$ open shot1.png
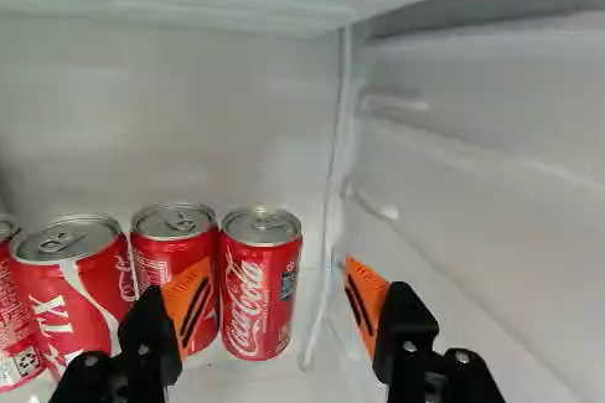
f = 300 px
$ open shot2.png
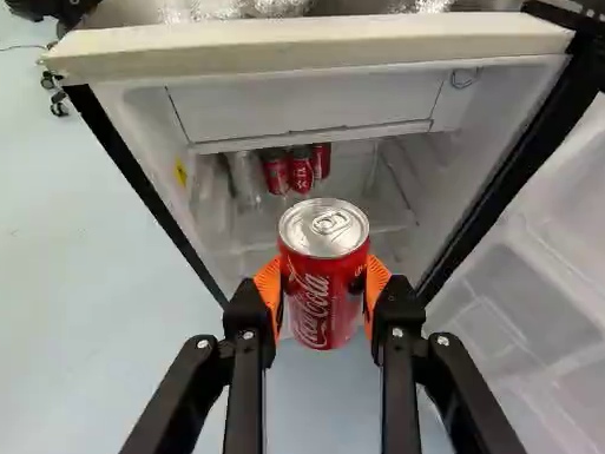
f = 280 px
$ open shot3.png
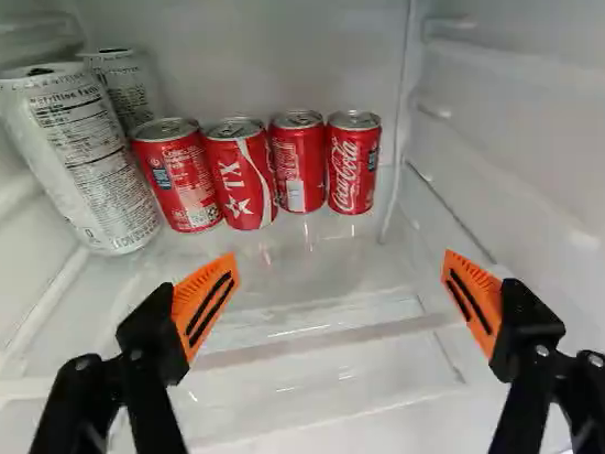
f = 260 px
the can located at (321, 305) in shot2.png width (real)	4.1 cm
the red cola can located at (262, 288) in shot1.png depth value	19.0 cm
